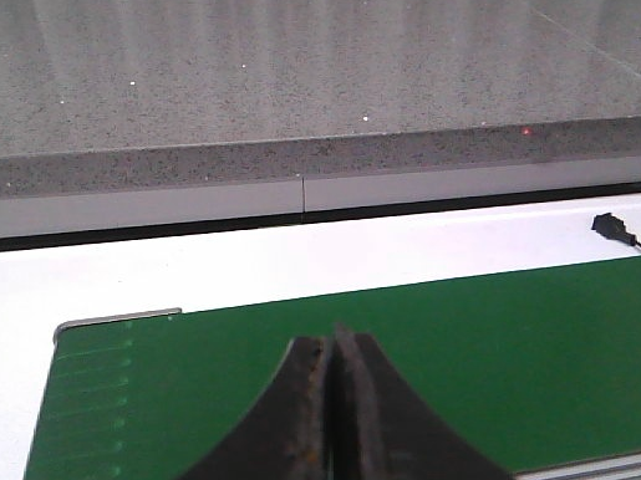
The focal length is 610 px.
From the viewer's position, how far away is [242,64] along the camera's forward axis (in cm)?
69.9

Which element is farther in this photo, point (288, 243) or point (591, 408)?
point (288, 243)

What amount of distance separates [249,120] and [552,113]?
29.1 cm

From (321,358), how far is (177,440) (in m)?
0.244

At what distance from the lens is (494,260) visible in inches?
21.96

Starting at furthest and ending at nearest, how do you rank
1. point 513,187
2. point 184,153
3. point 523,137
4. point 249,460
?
point 513,187 → point 523,137 → point 184,153 → point 249,460

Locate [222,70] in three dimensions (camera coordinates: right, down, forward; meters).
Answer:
(-0.110, -0.190, 0.685)

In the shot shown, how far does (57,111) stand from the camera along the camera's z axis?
23.43 inches

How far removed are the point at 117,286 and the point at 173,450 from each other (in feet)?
0.814

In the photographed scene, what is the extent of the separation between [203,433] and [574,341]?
228 millimetres

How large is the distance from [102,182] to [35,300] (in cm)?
11.6

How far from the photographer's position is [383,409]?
0.087 m

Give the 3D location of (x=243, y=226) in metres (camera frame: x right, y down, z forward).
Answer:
(-0.077, -0.013, 0.609)

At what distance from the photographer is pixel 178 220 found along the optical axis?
59.7 centimetres

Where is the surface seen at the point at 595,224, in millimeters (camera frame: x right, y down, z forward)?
(266, -15, 591)

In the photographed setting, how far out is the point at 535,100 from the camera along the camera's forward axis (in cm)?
61.3

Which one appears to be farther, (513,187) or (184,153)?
(513,187)

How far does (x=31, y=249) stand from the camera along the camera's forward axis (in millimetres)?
578

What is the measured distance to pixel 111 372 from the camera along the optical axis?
361 millimetres

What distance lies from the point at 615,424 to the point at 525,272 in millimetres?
131

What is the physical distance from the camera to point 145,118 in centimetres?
58.2

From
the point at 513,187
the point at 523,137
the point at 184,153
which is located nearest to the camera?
the point at 184,153
